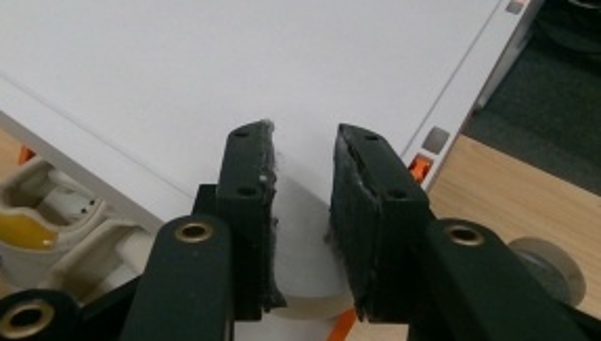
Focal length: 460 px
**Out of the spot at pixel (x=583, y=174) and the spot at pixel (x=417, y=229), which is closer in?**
the spot at pixel (x=417, y=229)

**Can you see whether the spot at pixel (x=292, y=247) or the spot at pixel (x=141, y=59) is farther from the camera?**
the spot at pixel (x=141, y=59)

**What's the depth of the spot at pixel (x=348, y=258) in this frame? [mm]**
86 millimetres

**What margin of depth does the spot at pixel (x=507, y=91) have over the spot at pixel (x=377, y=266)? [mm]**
1360 millimetres

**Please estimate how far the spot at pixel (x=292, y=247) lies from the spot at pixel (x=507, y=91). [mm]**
1508 millimetres

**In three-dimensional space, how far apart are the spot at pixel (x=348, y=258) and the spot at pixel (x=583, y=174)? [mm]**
1380 millimetres

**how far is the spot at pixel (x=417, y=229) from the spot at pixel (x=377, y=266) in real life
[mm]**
9 millimetres

